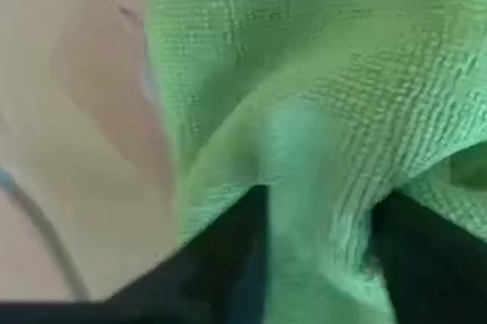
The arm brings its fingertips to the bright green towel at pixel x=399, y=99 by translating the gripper thirteen millimetres to the right, thirty millimetres up and three millimetres back.
